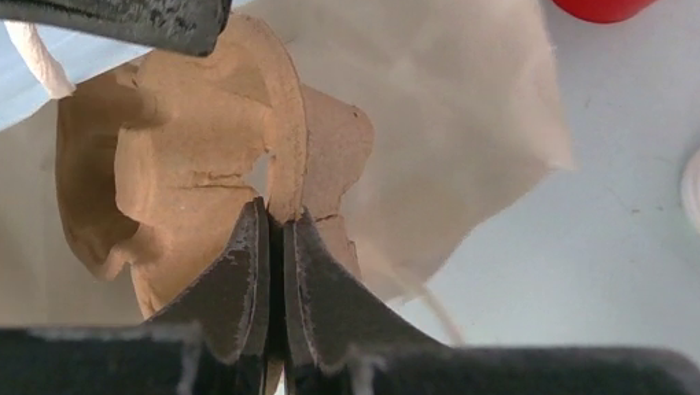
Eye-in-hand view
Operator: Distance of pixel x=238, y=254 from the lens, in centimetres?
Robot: 10.7 cm.
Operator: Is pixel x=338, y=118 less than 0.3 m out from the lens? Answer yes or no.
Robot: Yes
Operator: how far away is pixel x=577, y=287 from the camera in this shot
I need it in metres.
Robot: About 0.456 m.
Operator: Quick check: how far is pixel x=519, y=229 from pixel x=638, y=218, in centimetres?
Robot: About 9.5 cm apart.
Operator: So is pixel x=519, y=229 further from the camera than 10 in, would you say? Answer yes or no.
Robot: Yes
